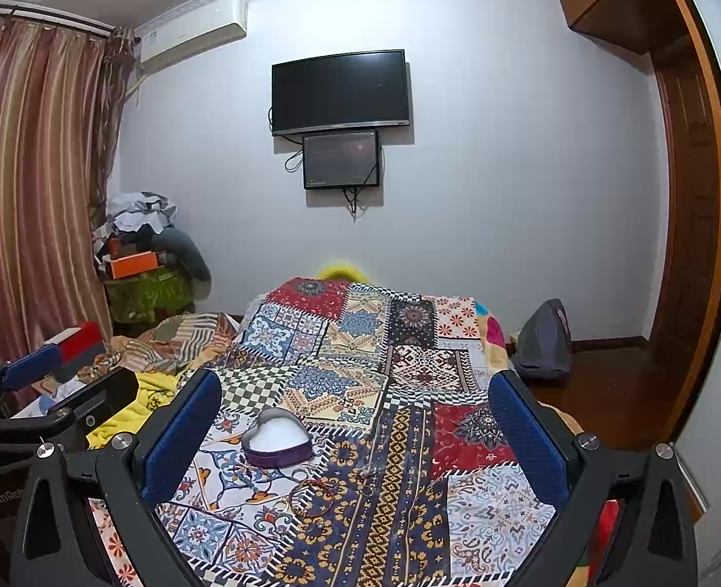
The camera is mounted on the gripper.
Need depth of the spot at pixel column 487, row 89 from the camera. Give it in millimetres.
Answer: 1320
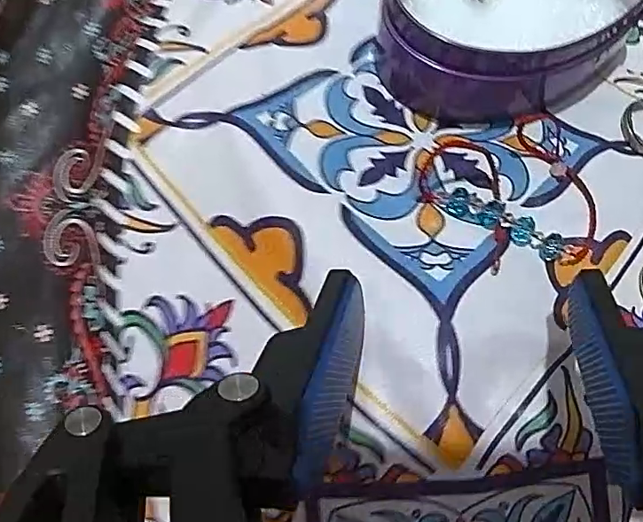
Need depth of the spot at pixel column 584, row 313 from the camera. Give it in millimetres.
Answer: 102
